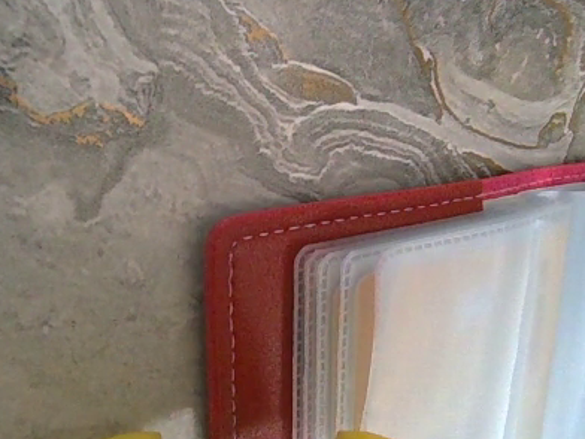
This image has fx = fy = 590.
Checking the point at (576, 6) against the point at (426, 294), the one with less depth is the point at (426, 294).
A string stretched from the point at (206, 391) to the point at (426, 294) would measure 42 mm.
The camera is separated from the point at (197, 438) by 98 mm.
